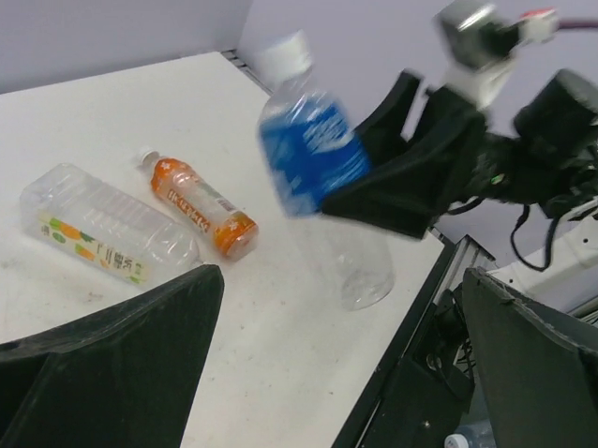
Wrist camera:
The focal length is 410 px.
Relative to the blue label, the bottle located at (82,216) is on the left in the image.
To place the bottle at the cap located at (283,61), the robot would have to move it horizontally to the right in the image.
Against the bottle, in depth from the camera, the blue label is closer.
